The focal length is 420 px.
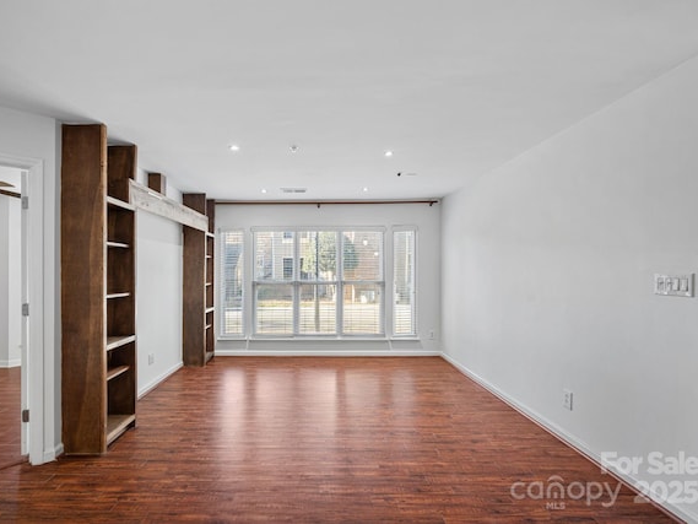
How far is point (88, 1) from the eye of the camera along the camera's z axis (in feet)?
5.69

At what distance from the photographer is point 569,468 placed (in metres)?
3.03

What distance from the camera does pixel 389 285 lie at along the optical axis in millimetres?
6940

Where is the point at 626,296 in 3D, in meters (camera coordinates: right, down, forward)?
(1.82, 0.23, 2.85)

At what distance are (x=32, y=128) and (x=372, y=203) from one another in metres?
4.75

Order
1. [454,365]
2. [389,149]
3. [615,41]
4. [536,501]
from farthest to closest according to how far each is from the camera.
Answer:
[454,365] > [389,149] > [536,501] > [615,41]

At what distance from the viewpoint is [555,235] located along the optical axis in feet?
12.1

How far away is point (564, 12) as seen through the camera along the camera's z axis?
6.19 ft

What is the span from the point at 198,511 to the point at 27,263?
212 centimetres

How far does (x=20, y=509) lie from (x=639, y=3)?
4116 millimetres

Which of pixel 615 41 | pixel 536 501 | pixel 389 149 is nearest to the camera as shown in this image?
pixel 615 41

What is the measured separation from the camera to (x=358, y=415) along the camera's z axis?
13.4ft

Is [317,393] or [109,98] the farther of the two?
[317,393]

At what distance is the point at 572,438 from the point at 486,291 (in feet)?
6.59

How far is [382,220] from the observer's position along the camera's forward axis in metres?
6.92

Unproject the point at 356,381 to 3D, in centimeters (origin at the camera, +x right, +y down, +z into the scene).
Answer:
(9, 151, 536)

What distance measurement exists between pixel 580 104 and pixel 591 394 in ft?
6.78

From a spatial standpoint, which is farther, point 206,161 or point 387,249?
point 387,249

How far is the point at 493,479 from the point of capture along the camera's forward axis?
288cm

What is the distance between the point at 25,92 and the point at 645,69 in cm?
372

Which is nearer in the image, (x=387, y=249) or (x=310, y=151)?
(x=310, y=151)

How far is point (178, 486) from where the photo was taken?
2727mm

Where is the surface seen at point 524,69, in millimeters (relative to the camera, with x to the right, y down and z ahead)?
(982, -1080, 2410)
